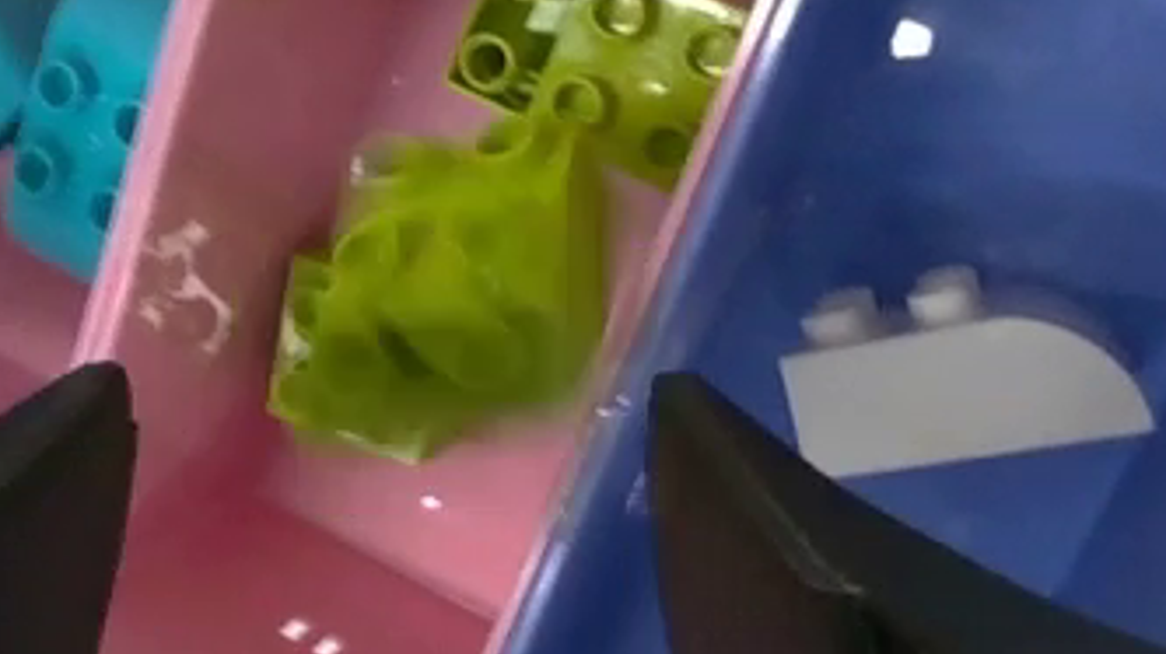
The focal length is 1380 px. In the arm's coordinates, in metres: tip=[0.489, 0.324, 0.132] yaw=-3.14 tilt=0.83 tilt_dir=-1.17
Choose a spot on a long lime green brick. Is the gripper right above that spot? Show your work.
Long lime green brick: pixel (456, 302)
Spot straight below the gripper: (463, 358)
Offset right in the picture ≈ 0.000 m
Offset up in the picture ≈ 0.007 m
Picture right, in the arm's axes = (cos(yaw), sin(yaw)) = (cos(-3.14), sin(-3.14)) = (-1.000, -0.002)
Picture up, in the arm's axes = (-sin(yaw), cos(yaw)) = (0.002, -1.000)
Move = offset right × picture right + offset up × picture up = 0.000 × (-1.000, -0.002) + 0.007 × (0.002, -1.000) = (0.000, -0.007) m
Goal = tip + move = (0.489, 0.324) + (0.000, -0.007) = (0.489, 0.317) m
Distance to move = √(0.000² + (-0.007)²) = 0.007 m
Lined up (within 0.02 m)? 0.007 < 0.02, so yes
